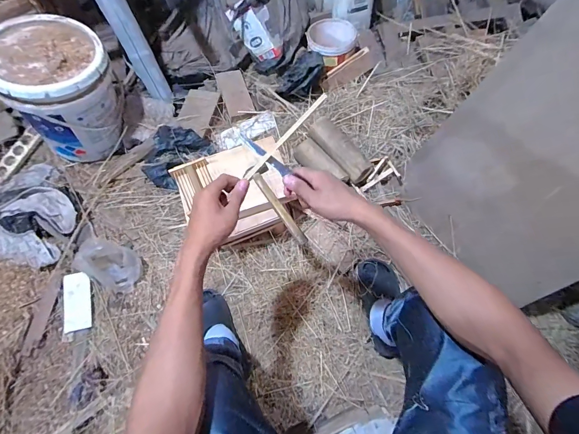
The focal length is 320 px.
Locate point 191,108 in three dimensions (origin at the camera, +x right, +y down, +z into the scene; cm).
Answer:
(-35.3, -39.1, 116.1)

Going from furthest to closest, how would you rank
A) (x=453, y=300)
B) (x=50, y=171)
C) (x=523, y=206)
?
(x=50, y=171) → (x=523, y=206) → (x=453, y=300)

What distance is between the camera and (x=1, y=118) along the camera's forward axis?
3.559 feet

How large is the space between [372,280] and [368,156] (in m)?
0.420

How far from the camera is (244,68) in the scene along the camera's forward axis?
1.276 meters

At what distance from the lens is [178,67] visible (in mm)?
1215

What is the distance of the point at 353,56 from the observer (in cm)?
115.9

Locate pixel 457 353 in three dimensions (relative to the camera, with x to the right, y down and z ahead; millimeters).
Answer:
(217, 176, 414)

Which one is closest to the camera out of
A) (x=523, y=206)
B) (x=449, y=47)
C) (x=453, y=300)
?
(x=453, y=300)

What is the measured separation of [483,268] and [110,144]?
1212 mm

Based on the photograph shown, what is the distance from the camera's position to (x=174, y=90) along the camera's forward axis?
3.949 feet

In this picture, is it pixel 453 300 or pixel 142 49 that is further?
pixel 142 49

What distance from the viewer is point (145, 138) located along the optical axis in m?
1.108

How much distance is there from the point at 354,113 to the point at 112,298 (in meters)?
0.940

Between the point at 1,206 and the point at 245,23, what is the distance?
989mm

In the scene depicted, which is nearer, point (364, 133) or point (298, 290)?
point (298, 290)

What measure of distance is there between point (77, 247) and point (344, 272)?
774mm

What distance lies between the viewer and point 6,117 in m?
1.084

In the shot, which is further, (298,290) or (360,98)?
(360,98)

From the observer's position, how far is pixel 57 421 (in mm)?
770

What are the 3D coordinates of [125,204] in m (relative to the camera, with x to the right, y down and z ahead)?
(-0.518, -0.040, 1.010)

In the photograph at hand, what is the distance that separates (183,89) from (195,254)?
0.988 m

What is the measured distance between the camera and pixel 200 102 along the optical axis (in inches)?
46.08
